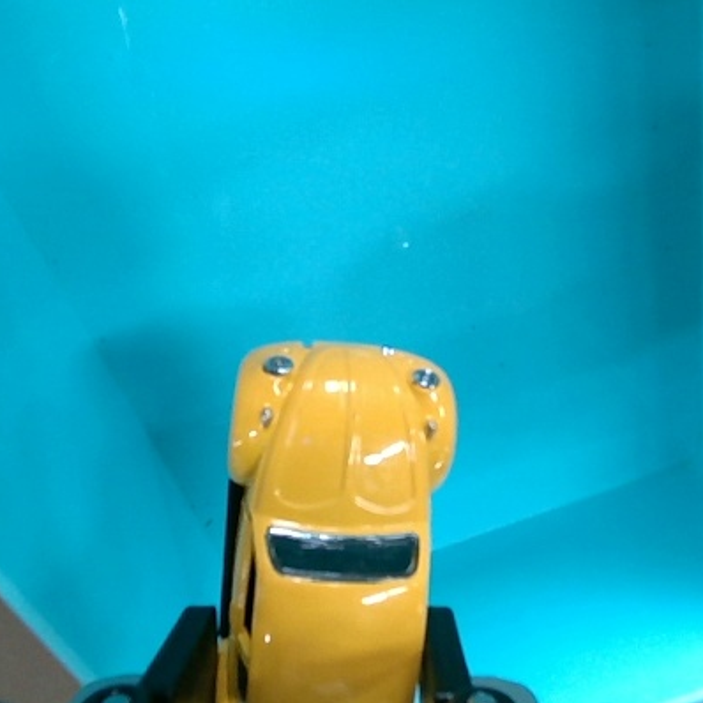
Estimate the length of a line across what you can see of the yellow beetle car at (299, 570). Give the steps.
Real size ≈ 3.9 cm
Opposite edges: (229, 567), (428, 577)
Size in pixels = √((428 − 229)² + (577 − 567)²) = 199 px
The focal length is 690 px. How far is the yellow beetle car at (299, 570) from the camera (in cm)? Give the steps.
Distance = focal length × real size ÷ size in pixels = 690 × 3.9 ÷ 199 = 13.5 cm
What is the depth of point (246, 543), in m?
0.132
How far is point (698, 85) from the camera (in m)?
0.220
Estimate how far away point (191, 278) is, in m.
0.225
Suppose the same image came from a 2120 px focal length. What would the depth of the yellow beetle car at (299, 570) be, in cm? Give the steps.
Distance = focal length × real size ÷ size in pixels = 2120 × 3.9 ÷ 199 = 41.5 cm
